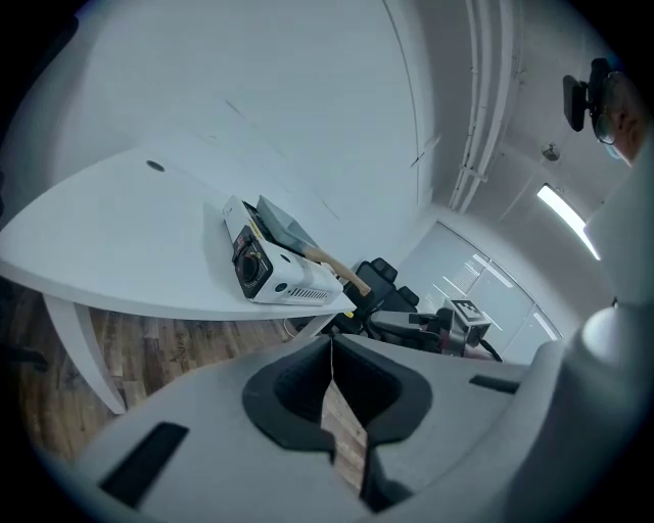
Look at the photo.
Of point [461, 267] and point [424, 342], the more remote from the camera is point [461, 267].
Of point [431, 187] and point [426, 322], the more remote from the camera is point [431, 187].
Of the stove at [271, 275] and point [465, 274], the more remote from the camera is point [465, 274].
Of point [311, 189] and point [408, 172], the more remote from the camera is point [408, 172].
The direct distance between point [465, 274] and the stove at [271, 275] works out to 289.5 cm.
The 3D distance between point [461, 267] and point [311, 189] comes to 259.4 cm.
